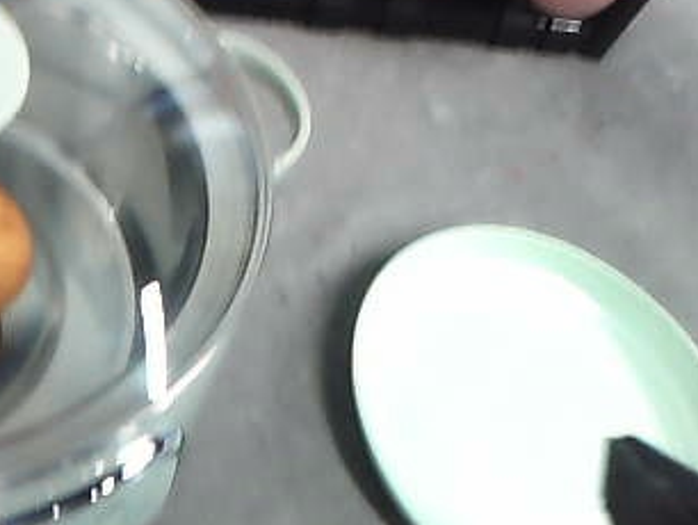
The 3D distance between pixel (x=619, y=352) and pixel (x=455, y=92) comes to 18.7 cm.
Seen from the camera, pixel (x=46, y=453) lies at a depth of 27.0 cm.
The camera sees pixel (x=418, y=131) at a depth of 60.6 cm.
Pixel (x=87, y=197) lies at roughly 42.7 cm from the camera.
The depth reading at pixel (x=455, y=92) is 63.9 cm.
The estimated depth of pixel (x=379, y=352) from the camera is 49.4 cm.
